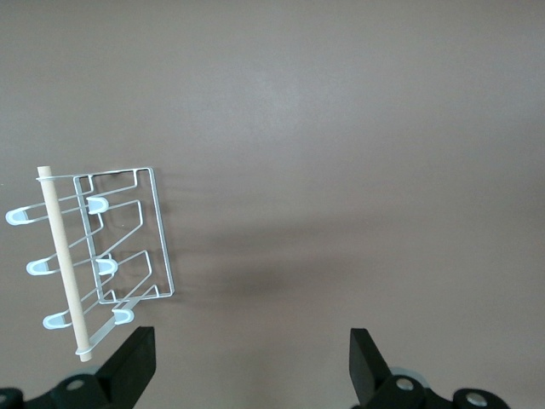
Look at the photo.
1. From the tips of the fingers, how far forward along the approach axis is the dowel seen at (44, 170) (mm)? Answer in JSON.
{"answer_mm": 224}
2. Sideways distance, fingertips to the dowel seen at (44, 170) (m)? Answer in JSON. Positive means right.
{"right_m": -0.258}
